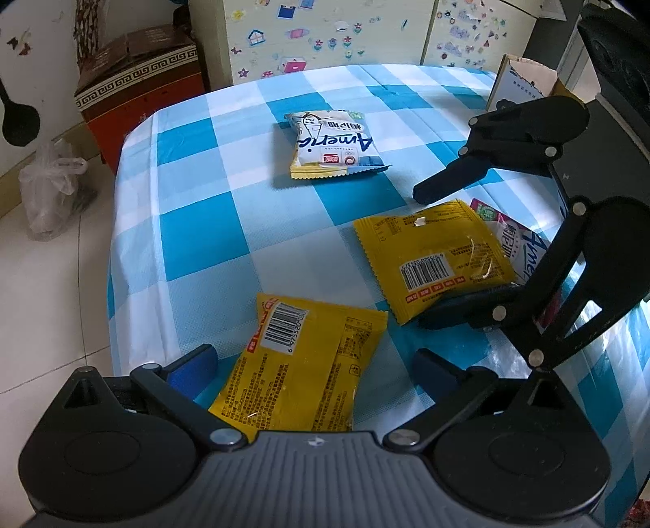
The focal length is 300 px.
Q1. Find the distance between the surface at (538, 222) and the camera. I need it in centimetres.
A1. It's about 19.6 centimetres away.

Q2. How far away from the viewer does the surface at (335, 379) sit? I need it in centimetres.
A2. 13.1 centimetres.

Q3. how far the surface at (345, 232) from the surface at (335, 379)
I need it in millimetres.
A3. Close to 91 millimetres.

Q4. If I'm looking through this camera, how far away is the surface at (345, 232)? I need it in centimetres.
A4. It's 18.3 centimetres away.

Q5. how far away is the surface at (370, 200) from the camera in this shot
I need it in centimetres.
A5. Depth: 19.5 centimetres.

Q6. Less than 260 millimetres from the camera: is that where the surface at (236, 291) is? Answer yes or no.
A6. yes

